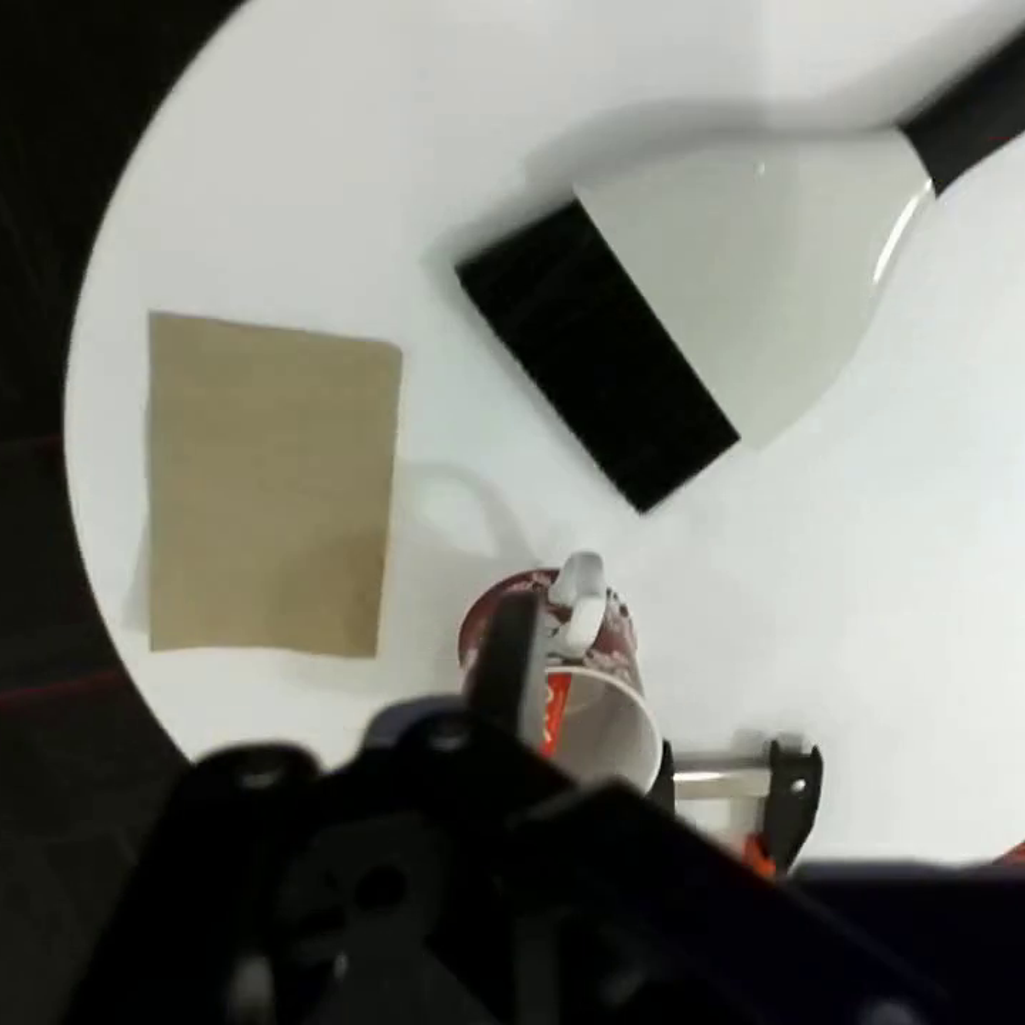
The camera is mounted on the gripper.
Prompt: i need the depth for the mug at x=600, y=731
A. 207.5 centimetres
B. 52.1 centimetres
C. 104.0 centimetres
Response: B.

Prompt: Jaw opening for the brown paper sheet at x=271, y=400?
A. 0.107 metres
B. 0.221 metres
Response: A.

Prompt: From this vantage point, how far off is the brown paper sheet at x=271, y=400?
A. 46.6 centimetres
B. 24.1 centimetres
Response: A.

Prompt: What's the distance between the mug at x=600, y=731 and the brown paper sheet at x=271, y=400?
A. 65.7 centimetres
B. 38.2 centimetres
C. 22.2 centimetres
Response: C.

